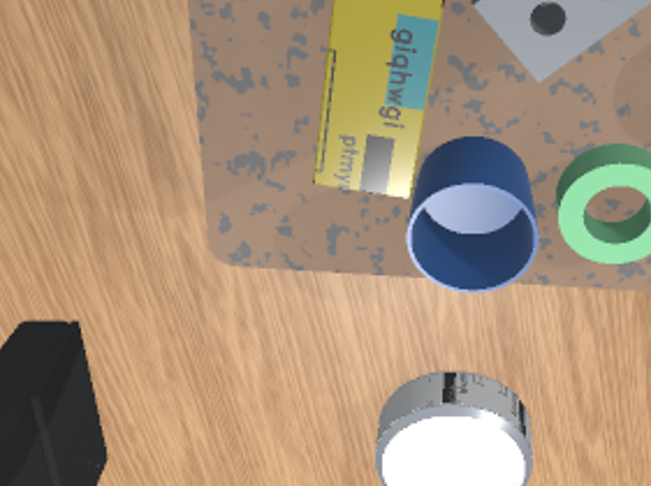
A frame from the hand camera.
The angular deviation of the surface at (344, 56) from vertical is 90 deg.
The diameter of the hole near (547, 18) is 0.6 inches.
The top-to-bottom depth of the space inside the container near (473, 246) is 1.7 inches.
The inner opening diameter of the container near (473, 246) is 2.2 inches.
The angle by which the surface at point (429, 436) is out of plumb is 90 deg.
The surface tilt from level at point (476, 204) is 0 deg.
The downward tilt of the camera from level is 55 deg.
